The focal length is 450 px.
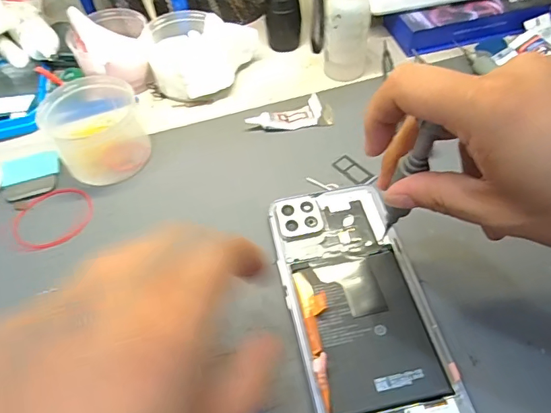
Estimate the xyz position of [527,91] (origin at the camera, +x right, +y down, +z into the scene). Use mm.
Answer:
(88, -40, 157)

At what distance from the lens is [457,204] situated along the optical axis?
0.191m

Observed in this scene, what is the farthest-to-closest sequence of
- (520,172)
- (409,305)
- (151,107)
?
(151,107) → (409,305) → (520,172)

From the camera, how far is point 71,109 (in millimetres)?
359

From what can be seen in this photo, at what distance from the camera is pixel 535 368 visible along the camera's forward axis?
233 millimetres

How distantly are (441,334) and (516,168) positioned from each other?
0.374 feet

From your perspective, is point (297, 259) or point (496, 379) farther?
point (297, 259)

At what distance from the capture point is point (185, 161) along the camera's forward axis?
1.088ft

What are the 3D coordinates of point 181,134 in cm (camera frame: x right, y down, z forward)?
(-7.3, -5.6, 35.0)

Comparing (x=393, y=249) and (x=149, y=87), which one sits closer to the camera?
(x=393, y=249)

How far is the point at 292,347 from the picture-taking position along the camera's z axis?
0.243 metres

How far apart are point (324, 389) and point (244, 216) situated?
0.121 metres

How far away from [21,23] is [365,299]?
1.237 ft

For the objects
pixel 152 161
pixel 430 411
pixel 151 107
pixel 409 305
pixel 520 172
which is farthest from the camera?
pixel 151 107

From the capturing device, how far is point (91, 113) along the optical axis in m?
0.358

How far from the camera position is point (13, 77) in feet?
1.412

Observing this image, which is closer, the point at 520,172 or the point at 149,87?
the point at 520,172

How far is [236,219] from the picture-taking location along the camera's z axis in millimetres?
297

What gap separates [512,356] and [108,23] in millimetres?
424

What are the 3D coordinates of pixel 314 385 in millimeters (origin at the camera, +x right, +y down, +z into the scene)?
(20, 90, 225)

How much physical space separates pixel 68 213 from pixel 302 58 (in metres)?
0.239

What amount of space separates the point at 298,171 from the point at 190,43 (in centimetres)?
15.9

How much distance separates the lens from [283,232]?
28.0 centimetres
